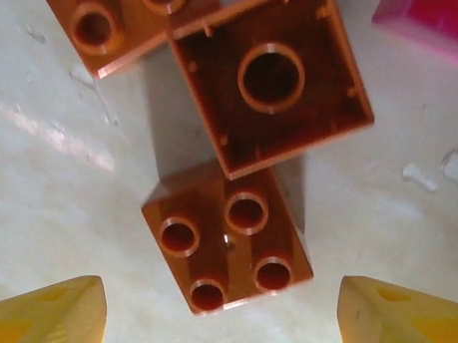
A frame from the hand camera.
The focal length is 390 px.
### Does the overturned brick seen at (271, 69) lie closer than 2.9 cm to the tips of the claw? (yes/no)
No

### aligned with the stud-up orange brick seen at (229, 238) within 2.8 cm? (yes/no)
Yes

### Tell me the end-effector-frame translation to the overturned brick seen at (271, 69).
1.1 cm right; 5.1 cm up; 1.4 cm forward

